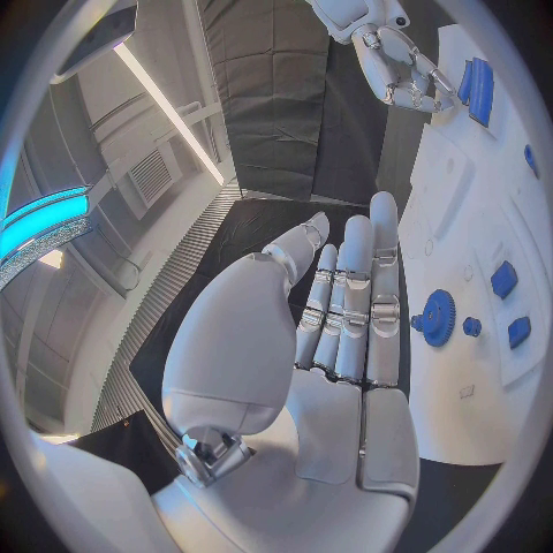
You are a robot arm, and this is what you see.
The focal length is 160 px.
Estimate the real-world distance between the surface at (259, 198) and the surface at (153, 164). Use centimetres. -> Approx. 131 cm.
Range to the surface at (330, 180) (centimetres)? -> Approx. 101 cm.
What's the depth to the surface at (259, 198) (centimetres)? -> Approx. 132 cm.
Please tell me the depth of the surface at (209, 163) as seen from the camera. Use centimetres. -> Approx. 144 cm.
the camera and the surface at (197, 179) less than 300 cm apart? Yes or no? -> Yes.
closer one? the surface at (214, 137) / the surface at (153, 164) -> The surface at (153, 164).
